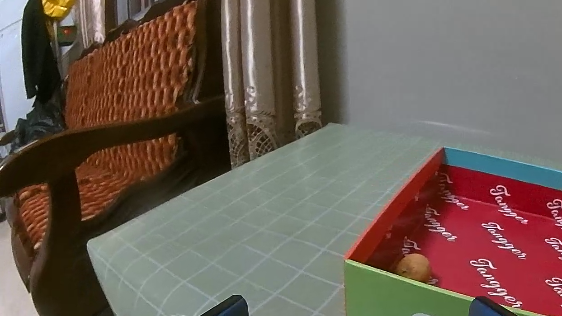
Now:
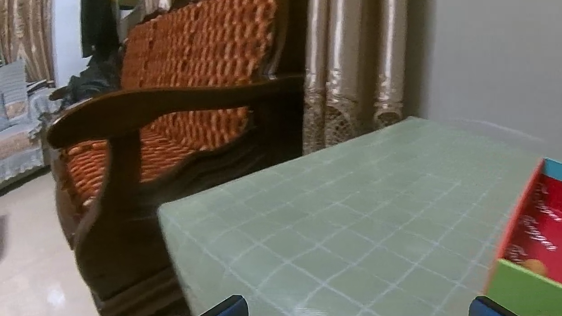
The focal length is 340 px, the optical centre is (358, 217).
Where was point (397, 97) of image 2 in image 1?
[315, 106]
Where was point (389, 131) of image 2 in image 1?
[308, 139]
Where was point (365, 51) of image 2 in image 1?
[279, 65]
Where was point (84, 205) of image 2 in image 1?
[35, 248]
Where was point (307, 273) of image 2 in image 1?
[201, 290]
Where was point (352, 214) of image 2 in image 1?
[250, 230]
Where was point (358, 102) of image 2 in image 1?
[277, 116]
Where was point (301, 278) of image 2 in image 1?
[195, 295]
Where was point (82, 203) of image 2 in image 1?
[33, 247]
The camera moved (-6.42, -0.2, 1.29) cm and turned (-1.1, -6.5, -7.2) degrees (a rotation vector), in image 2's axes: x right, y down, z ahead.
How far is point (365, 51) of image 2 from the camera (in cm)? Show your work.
In image 1: (279, 65)
Lens distortion: too large to triangulate
Estimated depth ≈ 64.4 cm
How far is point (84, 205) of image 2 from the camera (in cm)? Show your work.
In image 1: (35, 248)
Lens distortion: too large to triangulate
Estimated depth ≈ 50.6 cm
